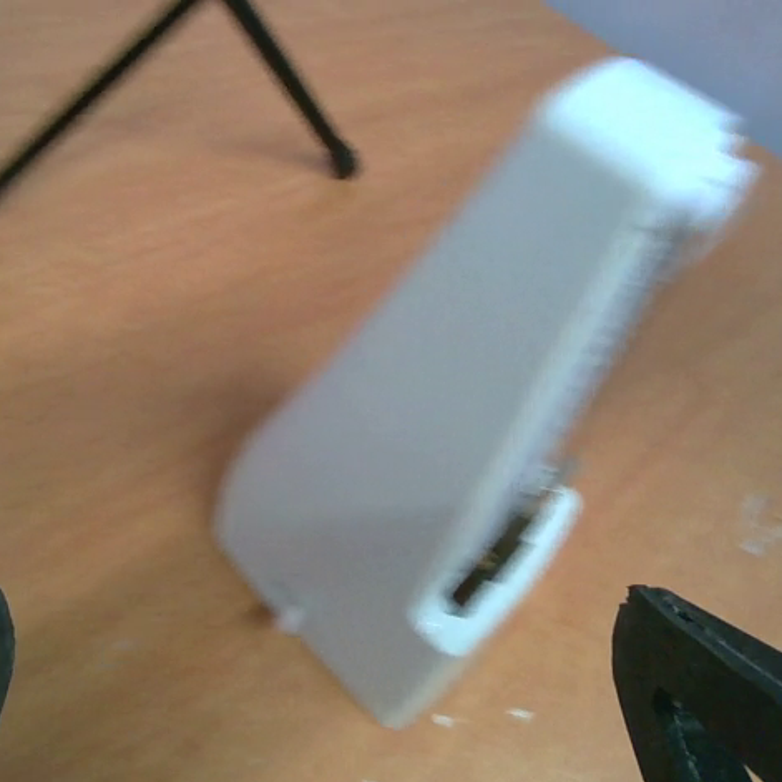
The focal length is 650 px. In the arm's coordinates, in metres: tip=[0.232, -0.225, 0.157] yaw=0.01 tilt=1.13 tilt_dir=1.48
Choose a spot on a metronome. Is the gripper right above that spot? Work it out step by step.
Metronome: at (480, 399)
Spot straight below the gripper: (217, 772)
Error right in the image ~ 0.039 m
Error up in the image ~ 0.055 m
Image right, in the arm's axes = (cos(yaw), sin(yaw)) = (cos(0.01), sin(0.01)) = (1.000, 0.010)
Image up, in the arm's axes = (-sin(yaw), cos(yaw)) = (-0.010, 1.000)
Move = error right * image right + error up * image up = 0.039 * (1.000, 0.010) + 0.055 * (-0.010, 1.000) = (0.038, 0.055) m
New position = tip + move = (0.232, -0.225) + (0.038, 0.055) = (0.270, -0.170) m
Length of the move = sqrt(0.038**2 + 0.055**2) = 0.067 m
Lined up (within 0.02 m)? 0.067 >= 0.02, so no
